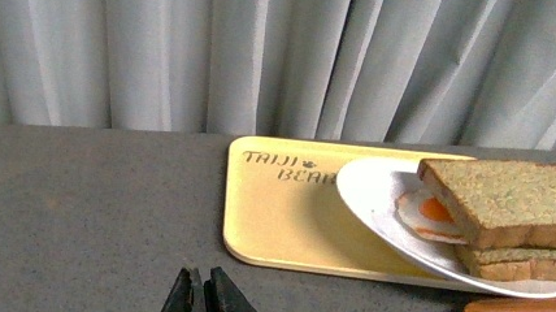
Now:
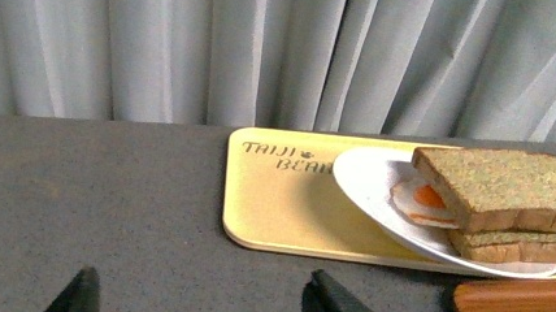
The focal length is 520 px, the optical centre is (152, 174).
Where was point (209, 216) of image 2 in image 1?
[209, 230]
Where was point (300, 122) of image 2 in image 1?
[302, 131]
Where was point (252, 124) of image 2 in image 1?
[253, 132]
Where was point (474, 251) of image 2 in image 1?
[484, 269]
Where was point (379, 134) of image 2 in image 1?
[383, 142]
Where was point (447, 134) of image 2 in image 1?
[452, 142]
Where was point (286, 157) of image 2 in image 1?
[288, 167]
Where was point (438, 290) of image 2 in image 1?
[446, 309]
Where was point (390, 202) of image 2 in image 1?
[395, 215]
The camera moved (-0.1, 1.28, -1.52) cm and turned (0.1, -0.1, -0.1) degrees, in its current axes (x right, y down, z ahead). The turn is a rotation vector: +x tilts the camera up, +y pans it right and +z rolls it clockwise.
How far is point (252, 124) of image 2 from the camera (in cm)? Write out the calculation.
Same point in image 1: (253, 132)
Lens distortion: small
Corrected for the turn = (253, 132) rotated by (-0.1, 0.1, 0.1) degrees = (254, 133)
Shift in y = 133 - 124 = 9 px, too small to triangulate
Depth ≈ 69.4 cm
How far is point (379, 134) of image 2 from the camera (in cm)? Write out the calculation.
Same point in image 1: (383, 142)
Lens distortion: small
Corrected for the turn = (383, 142) rotated by (-0.1, 0.1, 0.1) degrees = (384, 143)
Shift in y = 143 - 134 = 9 px, too small to triangulate
Depth ≈ 68.9 cm
